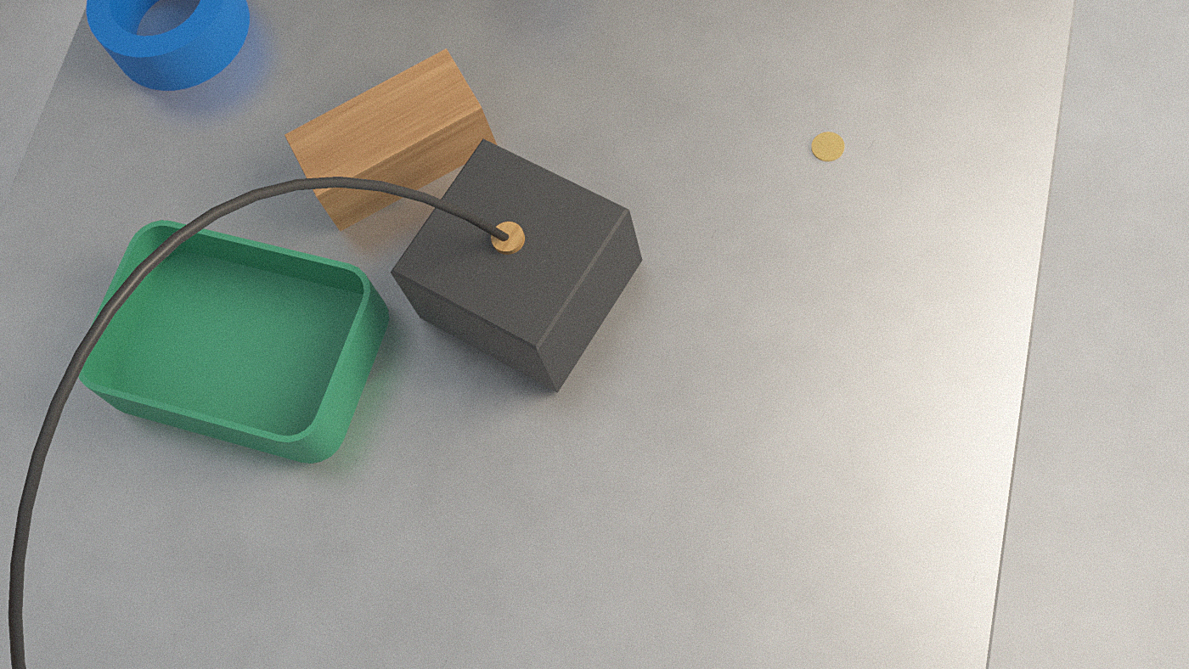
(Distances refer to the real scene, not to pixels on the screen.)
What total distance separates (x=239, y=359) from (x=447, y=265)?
0.190m

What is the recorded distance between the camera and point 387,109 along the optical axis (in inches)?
40.55

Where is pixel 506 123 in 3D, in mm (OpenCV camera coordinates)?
(-66, -158, 1078)

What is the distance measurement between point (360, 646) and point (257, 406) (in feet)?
0.625

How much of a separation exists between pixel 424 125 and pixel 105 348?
0.277 metres

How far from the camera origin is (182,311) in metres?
1.053

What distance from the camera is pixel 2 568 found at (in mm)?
999

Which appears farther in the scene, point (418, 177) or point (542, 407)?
point (418, 177)

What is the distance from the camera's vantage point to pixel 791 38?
107.1 centimetres

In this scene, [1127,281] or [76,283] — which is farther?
[1127,281]

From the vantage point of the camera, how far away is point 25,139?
203.9cm

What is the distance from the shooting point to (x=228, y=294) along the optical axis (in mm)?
1053

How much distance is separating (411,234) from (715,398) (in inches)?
10.19

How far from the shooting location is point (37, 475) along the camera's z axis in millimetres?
651

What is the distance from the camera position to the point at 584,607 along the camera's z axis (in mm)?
930

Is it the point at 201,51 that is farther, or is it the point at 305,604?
the point at 201,51

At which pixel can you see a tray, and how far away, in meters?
(240, 342), 1.036 meters

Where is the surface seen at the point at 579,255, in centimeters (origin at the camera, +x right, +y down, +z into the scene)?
(-1.0, -5.2, 93.5)
